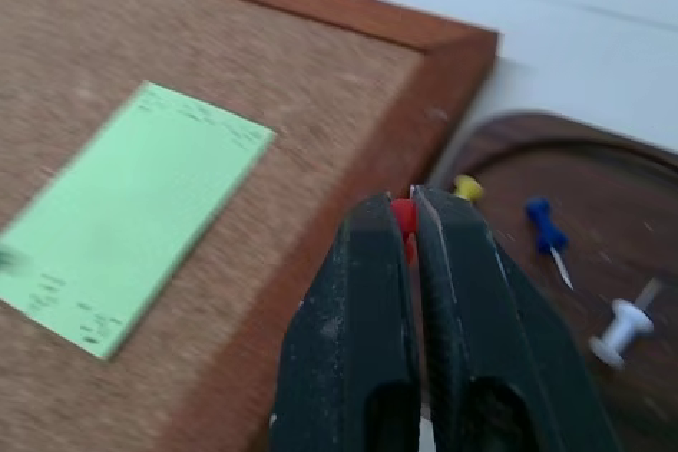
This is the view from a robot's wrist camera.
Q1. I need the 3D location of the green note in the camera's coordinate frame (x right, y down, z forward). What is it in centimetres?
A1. (-6.9, 2.7, 14.9)

